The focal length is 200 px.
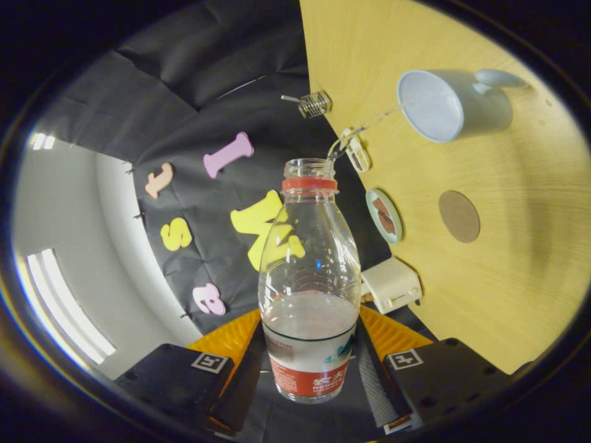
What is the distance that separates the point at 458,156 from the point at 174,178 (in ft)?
4.122

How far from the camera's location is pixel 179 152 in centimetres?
97.4

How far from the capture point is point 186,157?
96.5 centimetres

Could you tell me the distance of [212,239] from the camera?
0.990 m

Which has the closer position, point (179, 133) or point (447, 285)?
point (447, 285)

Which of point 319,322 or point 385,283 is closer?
point 319,322

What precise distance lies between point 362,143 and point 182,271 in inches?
47.81

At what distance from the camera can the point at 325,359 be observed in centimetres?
8.7

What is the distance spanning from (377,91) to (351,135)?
11.70 inches

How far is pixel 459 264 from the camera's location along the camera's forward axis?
0.874 feet

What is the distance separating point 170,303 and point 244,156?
1.254m

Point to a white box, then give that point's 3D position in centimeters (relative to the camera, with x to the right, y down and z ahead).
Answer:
[393, 284], at (27.3, 20.2, 49.3)

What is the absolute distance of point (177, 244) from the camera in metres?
1.060

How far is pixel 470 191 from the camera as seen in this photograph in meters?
0.181

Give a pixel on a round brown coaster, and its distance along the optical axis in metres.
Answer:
(458, 216), 0.231 metres

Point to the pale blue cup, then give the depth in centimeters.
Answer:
(442, 105), 13.9 centimeters

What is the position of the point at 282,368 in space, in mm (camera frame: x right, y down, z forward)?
(-10, 105, 94)

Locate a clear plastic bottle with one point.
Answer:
[309,270]

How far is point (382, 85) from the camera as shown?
234 mm

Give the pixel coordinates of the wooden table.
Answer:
[524, 247]

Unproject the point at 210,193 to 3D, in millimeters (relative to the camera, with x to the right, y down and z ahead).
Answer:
(-439, -167, 966)

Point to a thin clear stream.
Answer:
(366, 126)

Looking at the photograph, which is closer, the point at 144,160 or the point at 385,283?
the point at 385,283
